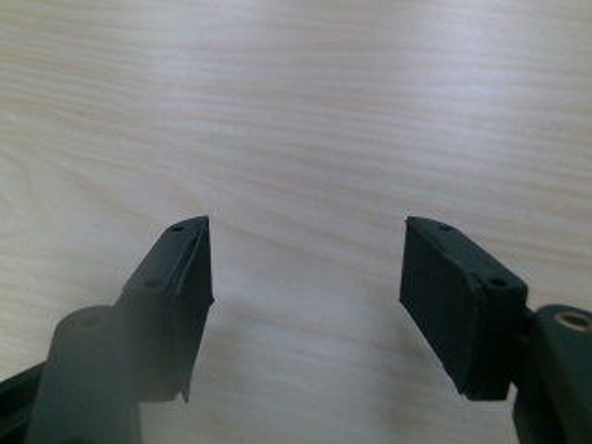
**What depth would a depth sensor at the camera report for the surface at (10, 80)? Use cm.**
17.8

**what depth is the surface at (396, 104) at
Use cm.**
16.9

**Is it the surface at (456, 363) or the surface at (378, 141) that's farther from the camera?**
surface at (378, 141)

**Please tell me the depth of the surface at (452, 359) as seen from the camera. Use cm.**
7.8

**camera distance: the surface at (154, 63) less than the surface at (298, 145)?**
No.

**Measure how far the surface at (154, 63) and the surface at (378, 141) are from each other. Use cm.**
11.1

